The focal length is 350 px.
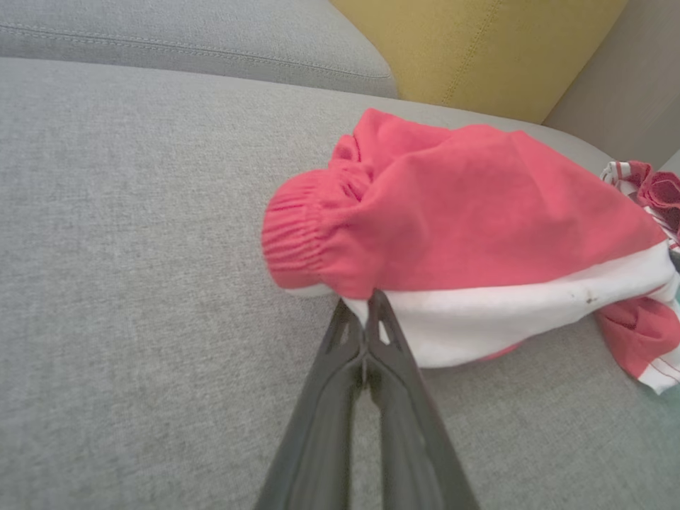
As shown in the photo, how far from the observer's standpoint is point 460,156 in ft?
0.389

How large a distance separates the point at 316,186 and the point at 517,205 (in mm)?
81

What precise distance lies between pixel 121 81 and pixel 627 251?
31.6 cm

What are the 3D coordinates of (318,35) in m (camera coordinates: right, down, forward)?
(-0.030, -0.312, 0.501)

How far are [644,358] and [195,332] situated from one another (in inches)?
8.63

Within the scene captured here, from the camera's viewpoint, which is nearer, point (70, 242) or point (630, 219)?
point (70, 242)

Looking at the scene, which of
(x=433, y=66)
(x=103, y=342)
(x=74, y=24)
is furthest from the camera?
(x=433, y=66)

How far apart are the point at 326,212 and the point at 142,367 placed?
0.257 ft

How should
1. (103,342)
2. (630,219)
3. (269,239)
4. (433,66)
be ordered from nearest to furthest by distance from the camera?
(269,239), (103,342), (630,219), (433,66)

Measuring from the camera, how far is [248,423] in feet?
0.356

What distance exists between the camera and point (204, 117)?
0.222 m

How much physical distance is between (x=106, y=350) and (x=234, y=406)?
4.4 centimetres

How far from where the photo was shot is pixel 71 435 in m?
0.094

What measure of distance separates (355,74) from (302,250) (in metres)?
0.502

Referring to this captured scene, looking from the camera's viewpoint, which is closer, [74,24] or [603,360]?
[603,360]

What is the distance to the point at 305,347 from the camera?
13.0 cm

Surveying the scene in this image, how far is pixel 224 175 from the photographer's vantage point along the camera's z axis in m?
0.184

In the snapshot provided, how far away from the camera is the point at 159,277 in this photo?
133 mm

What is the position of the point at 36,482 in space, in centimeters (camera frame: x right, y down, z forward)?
(-7.8, 5.8, 8.6)

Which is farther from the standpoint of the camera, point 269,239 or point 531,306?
point 531,306

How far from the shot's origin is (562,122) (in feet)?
2.227

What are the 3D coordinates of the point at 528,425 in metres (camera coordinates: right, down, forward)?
(0.079, 0.072, 0.136)

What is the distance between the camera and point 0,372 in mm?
99
